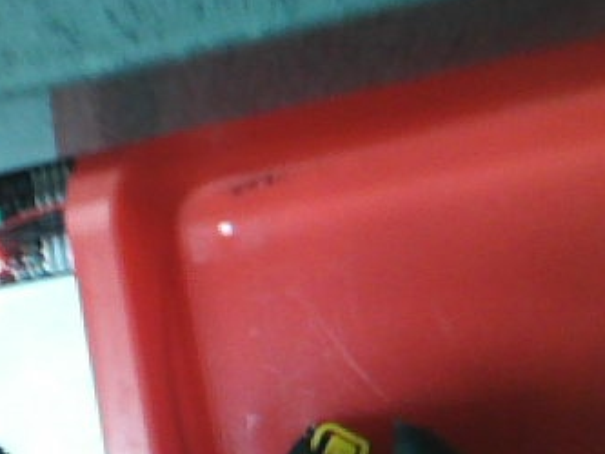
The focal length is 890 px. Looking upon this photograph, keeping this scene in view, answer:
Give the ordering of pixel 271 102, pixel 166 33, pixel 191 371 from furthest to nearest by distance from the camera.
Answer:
pixel 191 371 → pixel 271 102 → pixel 166 33

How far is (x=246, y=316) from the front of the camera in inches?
9.70

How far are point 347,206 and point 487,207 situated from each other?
0.04m

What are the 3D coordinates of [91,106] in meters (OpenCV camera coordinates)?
(-0.042, -0.024, 0.174)

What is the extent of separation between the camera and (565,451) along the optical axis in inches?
9.31

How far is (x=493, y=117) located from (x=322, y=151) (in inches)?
1.78

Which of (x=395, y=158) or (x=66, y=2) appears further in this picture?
(x=395, y=158)

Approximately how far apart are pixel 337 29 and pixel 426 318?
10.2 cm

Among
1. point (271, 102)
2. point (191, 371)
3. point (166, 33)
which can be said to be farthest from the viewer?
point (191, 371)

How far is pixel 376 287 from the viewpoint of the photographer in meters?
0.25

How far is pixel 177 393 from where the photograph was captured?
0.23m

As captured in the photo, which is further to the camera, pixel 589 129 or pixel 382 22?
pixel 589 129

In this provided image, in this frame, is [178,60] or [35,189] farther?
[35,189]

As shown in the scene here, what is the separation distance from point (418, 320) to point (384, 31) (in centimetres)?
9.7

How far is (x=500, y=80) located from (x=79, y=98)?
0.372 feet

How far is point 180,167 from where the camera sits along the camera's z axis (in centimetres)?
24.0

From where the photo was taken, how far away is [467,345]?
0.24 metres

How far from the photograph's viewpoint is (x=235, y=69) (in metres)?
0.17

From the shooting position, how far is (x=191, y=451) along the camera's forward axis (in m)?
0.23

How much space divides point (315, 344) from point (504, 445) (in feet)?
0.18

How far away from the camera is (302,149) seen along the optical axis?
0.25m

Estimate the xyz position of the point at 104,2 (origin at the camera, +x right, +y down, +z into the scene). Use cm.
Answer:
(-3.6, -4.1, 16.4)

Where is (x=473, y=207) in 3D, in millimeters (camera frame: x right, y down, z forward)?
(45, -5, 249)
